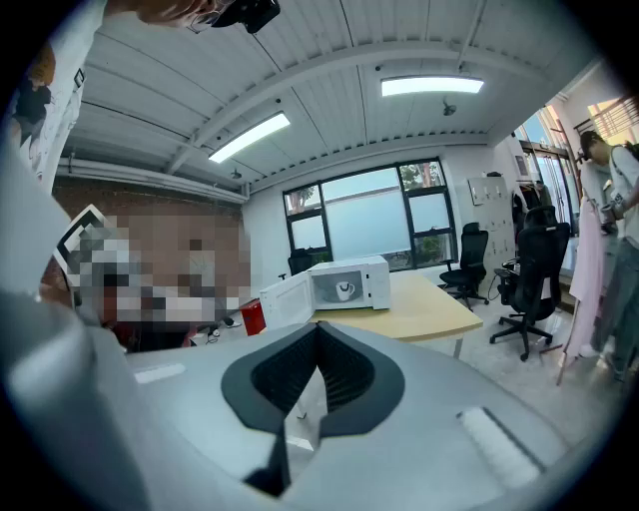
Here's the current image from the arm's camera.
the cup at (343,290) distance from viewpoint	0.8 m
depth of the point at (396,252)	2.8 m
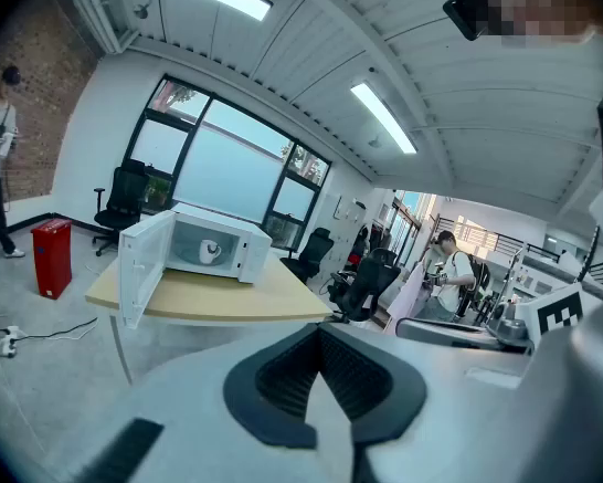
the cup at (210,252) distance from viewpoint	0.7 m
depth of the point at (342,115)	2.2 m
